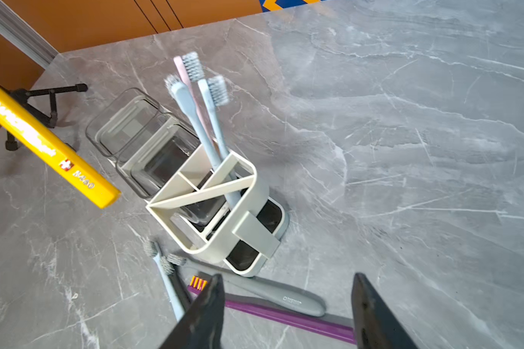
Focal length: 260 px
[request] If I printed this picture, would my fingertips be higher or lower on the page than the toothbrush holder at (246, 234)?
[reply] Lower.
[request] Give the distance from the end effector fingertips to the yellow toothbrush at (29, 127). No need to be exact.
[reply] About 6 in.
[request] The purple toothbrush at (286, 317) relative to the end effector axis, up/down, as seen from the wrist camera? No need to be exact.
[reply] 6 in down.
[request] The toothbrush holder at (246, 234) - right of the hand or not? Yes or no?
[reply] No.
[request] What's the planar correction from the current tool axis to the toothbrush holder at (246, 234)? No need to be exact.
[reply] 1 in left and 3 in down.
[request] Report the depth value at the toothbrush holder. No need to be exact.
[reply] About 9 in.
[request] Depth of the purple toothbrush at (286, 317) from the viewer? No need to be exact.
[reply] About 10 in.
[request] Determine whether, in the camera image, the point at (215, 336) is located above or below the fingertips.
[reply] Below.
